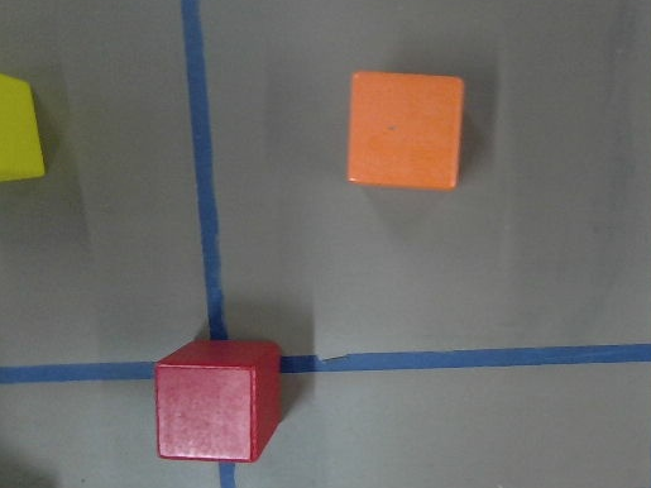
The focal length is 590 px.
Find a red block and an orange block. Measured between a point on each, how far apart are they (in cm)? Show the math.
Red block: pixel (218, 400), depth: about 28.1 cm
Orange block: pixel (407, 129), depth: about 25.9 cm
Difference in the image plane: about 15.3 cm
Depth difference = 28.1 - 25.9 = 2.2 cm
Straight-line distance = sqrt(difference in the image plane^2 + depth difference^2) = sqrt(15.3^2 + 2.2^2) = 15.5 cm
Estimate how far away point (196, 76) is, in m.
0.306
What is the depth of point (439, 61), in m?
0.302
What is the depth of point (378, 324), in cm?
32.3
